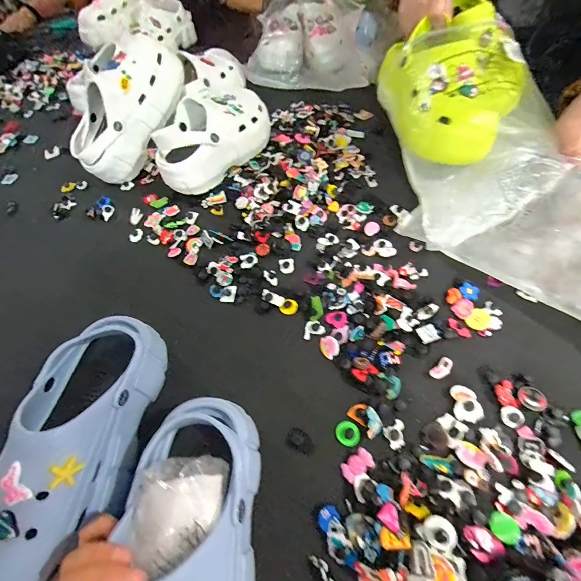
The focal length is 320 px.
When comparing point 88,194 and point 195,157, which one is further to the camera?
point 88,194

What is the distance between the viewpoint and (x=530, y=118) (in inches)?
20.41

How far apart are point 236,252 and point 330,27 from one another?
2.302ft

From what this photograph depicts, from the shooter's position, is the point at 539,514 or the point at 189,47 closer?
the point at 539,514

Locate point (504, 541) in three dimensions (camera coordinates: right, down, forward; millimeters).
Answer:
(196, 230, 292)

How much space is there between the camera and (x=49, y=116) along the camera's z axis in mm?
785

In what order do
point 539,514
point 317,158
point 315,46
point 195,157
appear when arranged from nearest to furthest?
point 539,514 < point 195,157 < point 317,158 < point 315,46

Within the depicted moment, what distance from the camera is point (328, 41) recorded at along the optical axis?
808 mm

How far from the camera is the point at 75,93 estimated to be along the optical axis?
0.691 metres

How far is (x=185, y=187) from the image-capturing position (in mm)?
537

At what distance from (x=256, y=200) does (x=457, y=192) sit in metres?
0.318

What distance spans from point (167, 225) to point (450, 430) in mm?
498

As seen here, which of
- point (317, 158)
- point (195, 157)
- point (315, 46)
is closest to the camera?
point (195, 157)

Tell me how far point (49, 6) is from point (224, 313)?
77.27 inches

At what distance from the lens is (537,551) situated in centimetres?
28.9

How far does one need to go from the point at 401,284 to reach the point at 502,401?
182 mm

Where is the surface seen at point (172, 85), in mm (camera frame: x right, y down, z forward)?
(-213, -370, 574)

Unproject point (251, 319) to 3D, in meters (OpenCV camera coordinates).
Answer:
(-0.053, 0.040, 0.442)

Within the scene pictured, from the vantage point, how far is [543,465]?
1.054 feet

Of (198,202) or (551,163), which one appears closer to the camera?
(551,163)

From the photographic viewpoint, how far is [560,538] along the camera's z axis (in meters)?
0.289

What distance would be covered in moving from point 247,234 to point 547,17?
2.035ft

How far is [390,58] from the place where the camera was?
20.69 inches
